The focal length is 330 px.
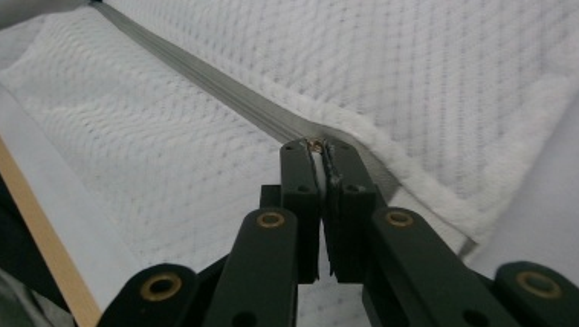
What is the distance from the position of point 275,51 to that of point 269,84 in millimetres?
17

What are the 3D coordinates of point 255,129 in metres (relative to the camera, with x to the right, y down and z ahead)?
(-0.015, -0.016, 0.152)

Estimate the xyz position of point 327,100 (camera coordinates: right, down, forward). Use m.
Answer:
(0.015, -0.025, 0.132)

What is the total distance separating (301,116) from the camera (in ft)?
0.45

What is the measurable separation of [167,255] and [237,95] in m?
0.08

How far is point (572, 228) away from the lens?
0.319 feet

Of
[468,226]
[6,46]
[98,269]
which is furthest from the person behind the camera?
[6,46]

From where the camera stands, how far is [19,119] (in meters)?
0.24

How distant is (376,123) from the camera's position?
0.380ft

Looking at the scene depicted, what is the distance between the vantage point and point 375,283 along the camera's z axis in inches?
2.88

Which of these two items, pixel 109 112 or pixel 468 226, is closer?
pixel 468 226

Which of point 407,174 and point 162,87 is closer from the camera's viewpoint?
point 407,174

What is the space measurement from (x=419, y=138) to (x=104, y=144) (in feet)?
0.54

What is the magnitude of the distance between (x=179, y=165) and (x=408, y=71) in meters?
0.11

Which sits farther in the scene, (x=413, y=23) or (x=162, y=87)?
(x=162, y=87)

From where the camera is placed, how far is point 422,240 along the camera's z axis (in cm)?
6.4

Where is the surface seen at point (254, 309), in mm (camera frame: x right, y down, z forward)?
(-5, 22, 50)

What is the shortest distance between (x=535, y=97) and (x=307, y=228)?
0.09m

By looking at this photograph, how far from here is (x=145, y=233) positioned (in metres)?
0.16

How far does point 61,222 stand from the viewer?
0.19 metres

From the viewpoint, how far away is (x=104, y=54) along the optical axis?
0.21 m

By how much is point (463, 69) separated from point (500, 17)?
23 millimetres

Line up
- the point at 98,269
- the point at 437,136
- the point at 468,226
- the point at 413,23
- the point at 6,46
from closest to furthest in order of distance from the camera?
the point at 468,226 → the point at 437,136 → the point at 413,23 → the point at 98,269 → the point at 6,46
